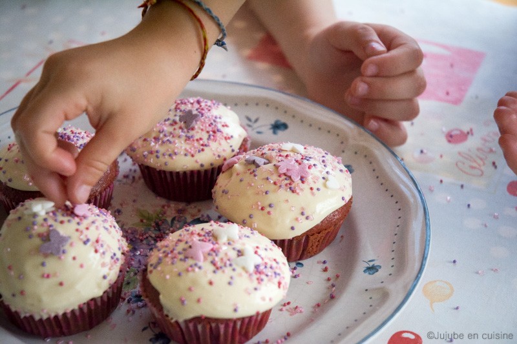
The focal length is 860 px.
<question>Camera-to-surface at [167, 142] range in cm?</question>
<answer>48.2cm</answer>
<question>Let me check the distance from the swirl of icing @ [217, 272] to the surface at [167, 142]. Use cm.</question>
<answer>11.3cm</answer>
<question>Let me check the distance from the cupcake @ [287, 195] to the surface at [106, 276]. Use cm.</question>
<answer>10.1cm</answer>
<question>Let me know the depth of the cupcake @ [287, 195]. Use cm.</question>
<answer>44.3cm</answer>
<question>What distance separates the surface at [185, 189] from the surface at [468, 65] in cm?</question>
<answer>25.0cm</answer>
